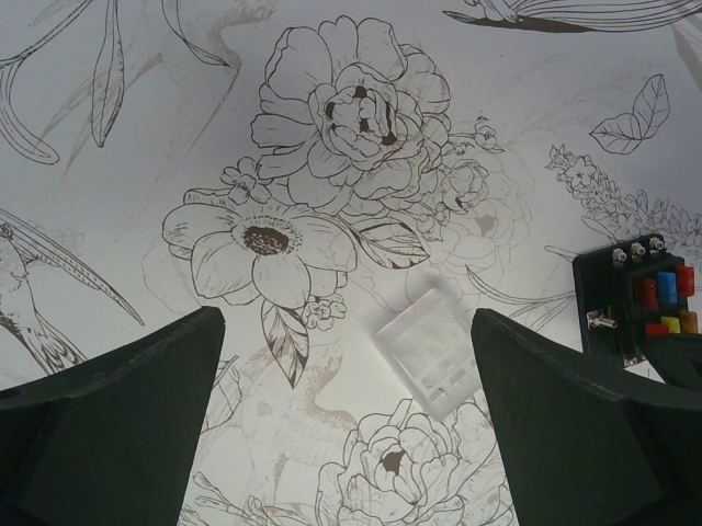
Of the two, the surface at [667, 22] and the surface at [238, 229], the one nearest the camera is the surface at [238, 229].
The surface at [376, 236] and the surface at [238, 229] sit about 7.5 cm from each other.
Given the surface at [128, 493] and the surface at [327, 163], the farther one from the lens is the surface at [327, 163].
